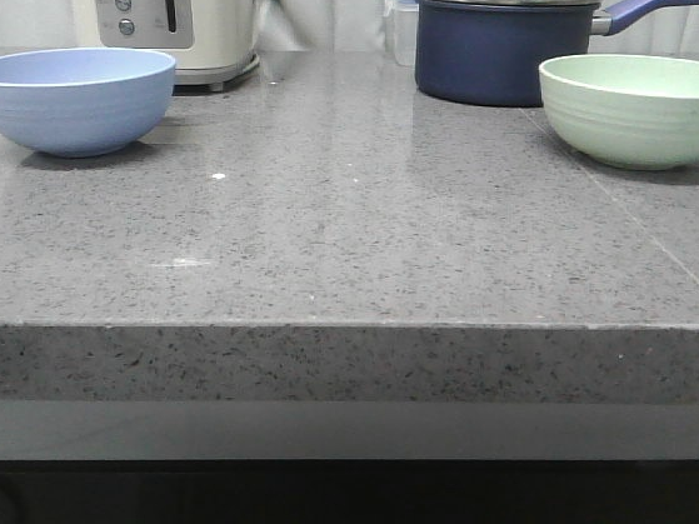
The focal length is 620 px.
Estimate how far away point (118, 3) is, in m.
0.54
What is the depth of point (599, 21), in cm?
57.9
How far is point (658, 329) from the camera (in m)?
0.24
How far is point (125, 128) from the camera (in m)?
0.40
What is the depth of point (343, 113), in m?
0.86
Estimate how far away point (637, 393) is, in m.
0.26
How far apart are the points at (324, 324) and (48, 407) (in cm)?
14.1
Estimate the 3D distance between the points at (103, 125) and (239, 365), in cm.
21.2
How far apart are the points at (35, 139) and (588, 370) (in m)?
0.34
